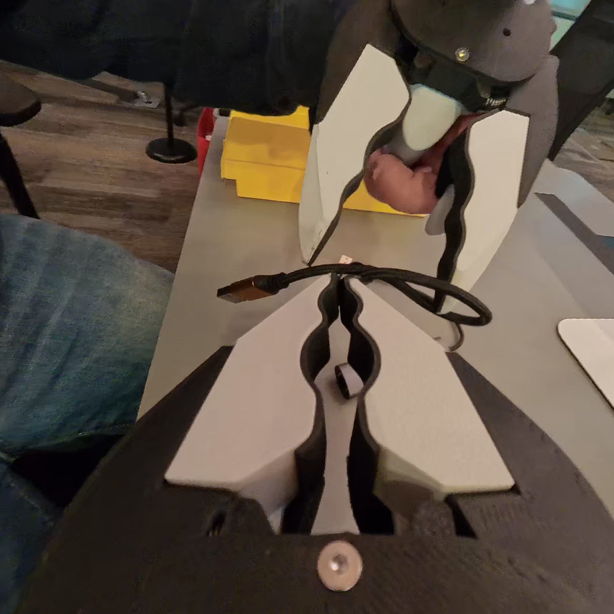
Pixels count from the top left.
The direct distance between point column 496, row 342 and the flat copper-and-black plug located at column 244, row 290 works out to 30 centimetres.
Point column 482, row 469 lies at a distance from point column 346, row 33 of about 17 centimetres.
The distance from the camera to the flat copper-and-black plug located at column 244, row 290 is 16 centimetres.
